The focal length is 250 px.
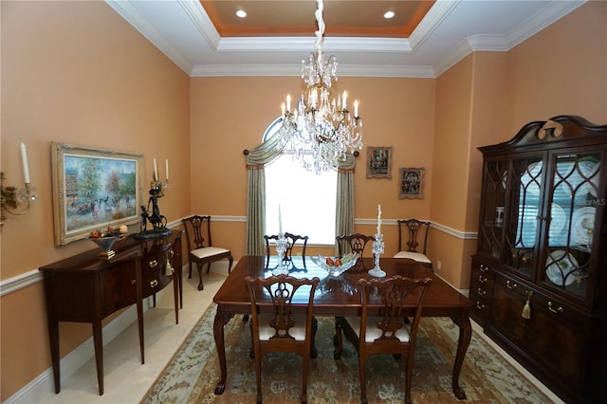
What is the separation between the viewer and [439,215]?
3.89 m

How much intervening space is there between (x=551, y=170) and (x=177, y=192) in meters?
4.34

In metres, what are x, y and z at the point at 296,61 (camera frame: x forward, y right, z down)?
(3.89, -0.11, -2.16)

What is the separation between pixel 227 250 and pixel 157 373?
6.56ft

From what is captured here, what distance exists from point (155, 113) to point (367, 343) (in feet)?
11.4

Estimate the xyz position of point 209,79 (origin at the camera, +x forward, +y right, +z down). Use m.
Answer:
(4.15, -1.55, -2.01)

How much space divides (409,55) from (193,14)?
2.86 m

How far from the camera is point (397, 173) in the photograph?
4.18 metres

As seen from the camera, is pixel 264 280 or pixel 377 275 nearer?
pixel 264 280

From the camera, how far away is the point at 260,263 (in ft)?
8.85

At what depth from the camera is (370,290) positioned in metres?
2.04

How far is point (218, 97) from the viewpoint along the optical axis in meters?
4.18

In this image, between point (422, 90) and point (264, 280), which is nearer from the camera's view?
point (264, 280)

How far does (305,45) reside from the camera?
138 inches

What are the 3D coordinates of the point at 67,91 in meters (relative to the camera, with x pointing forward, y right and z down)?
(2.03, -1.89, -0.89)

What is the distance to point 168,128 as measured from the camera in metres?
3.54

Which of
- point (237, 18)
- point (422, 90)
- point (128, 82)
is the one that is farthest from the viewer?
point (422, 90)

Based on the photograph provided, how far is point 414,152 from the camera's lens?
415 cm

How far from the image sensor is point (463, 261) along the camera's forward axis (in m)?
3.33

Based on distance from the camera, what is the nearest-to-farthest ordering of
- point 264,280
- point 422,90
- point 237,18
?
1. point 264,280
2. point 237,18
3. point 422,90

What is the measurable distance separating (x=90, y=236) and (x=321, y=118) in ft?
7.12

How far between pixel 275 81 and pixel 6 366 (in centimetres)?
417

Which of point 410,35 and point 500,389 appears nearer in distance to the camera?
point 500,389
